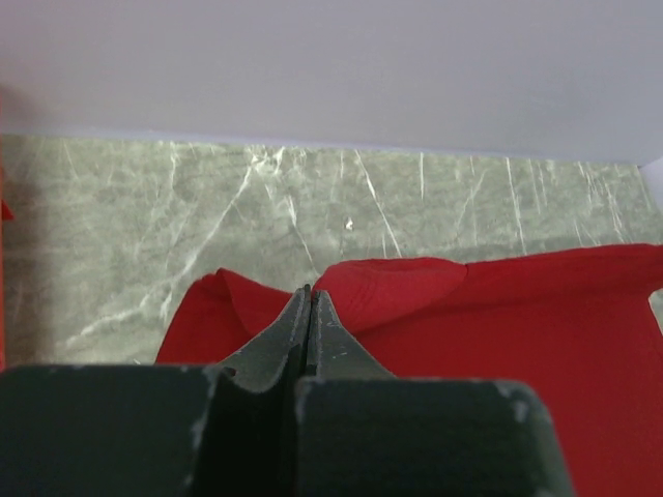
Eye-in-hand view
What is the distance between the camera and the spot at pixel [242, 123] (meters)? Return JSON.
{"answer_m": 0.380}
Can you tell if the spot at pixel [69, 252] is closer to the camera than the spot at pixel [274, 205]? Return JSON.
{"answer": true}
Not the pixel distance, the real one: how far is the spot at pixel [69, 252] from the spot at pixel [257, 161] (meters)? Return JSON.
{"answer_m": 0.180}
Does the camera see the spot at pixel [22, 179] from a shorter distance than the spot at pixel [257, 161]? Return JSON.
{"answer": true}
Depth of the spot at pixel [71, 265] from the viewer (meters)? Return JSON.
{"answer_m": 0.299}
